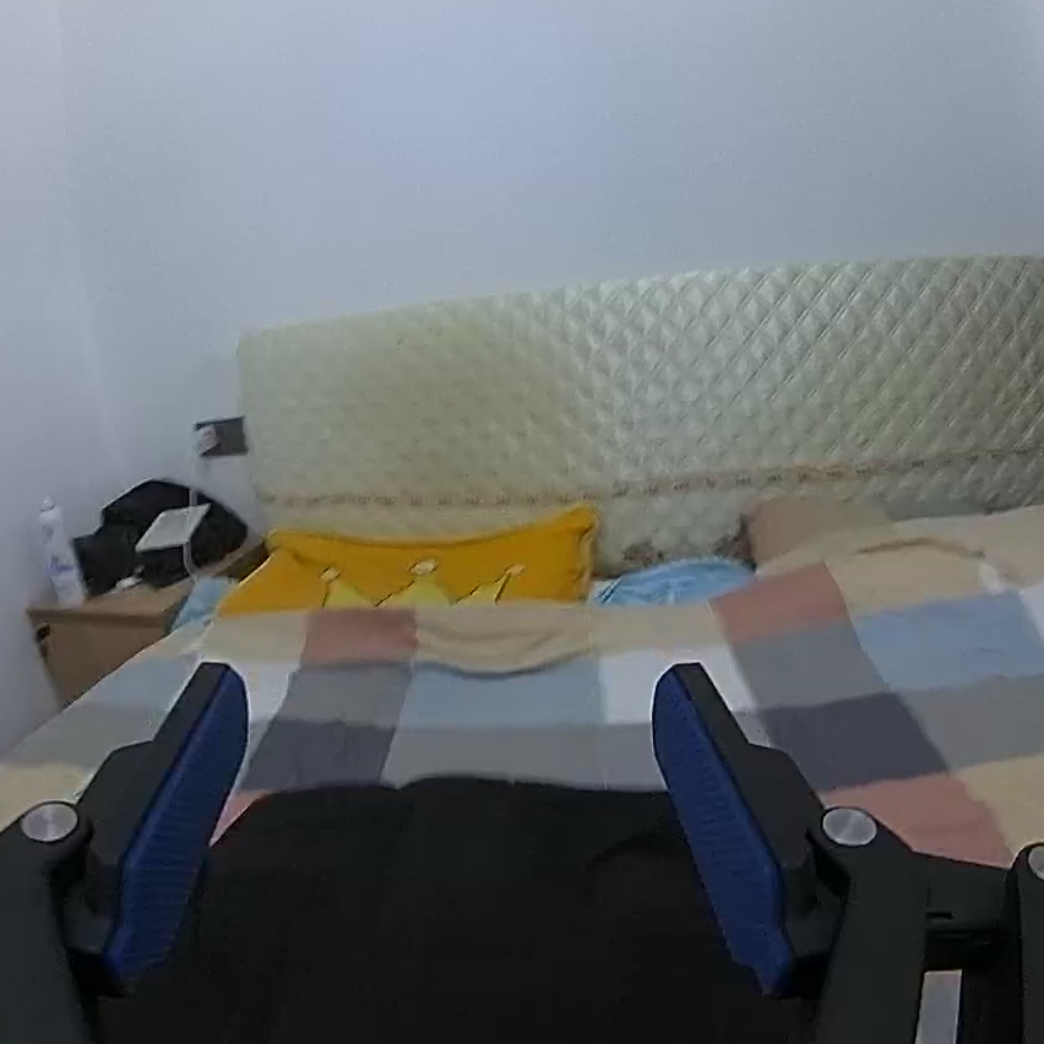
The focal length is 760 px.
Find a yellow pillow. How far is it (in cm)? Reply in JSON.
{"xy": [533, 559], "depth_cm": 120.9}
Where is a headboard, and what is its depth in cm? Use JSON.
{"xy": [908, 382], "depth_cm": 112.1}
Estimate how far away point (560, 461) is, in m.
1.349
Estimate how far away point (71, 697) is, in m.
1.466
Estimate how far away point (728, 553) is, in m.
1.285
